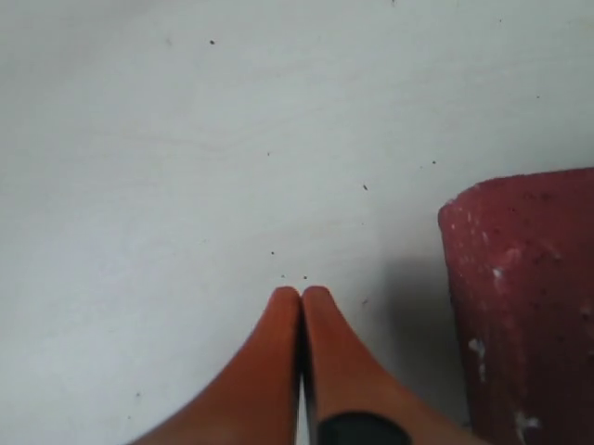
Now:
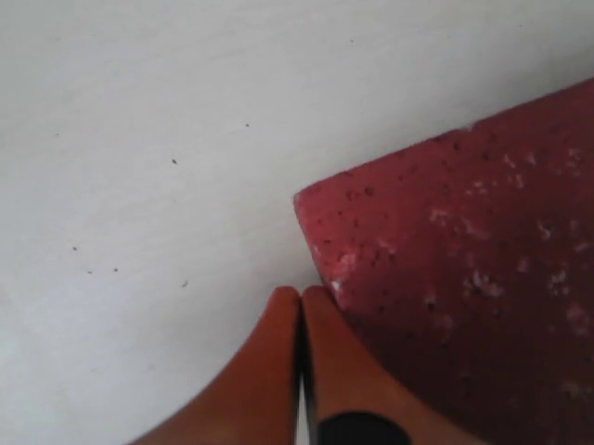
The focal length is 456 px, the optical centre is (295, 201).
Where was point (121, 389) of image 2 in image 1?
hidden
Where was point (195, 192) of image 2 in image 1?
[379, 217]
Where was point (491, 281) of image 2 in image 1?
out of view
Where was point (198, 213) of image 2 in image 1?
[380, 236]
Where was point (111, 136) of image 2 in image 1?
[312, 161]
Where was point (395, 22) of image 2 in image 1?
[579, 83]
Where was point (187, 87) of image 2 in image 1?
[380, 125]
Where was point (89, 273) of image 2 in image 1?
[282, 276]
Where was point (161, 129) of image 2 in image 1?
[354, 159]
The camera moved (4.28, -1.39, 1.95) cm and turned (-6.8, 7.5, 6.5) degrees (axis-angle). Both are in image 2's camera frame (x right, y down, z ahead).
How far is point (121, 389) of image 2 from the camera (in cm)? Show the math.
Same point in image 1: hidden, so can't triangulate
Depth ≈ 15.1 cm
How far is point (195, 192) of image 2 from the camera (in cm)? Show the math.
Same point in image 1: (379, 217)
Lens distortion: small
Corrected for the turn = (379, 217) rotated by (6.8, -7.5, -6.5) degrees = (317, 157)
Disparity in x = 317 - 195 = 122 px
Pixels from centre = 317 - 295 = 22 px
Depth = (focal length × move right - pixels from centre × move ahead) / disparity = (456 × 4.28 - 22 × 1.95) / 122 = (1951.68 - 42.9) / 122 = 1908.78 / 122 = 15.6 cm
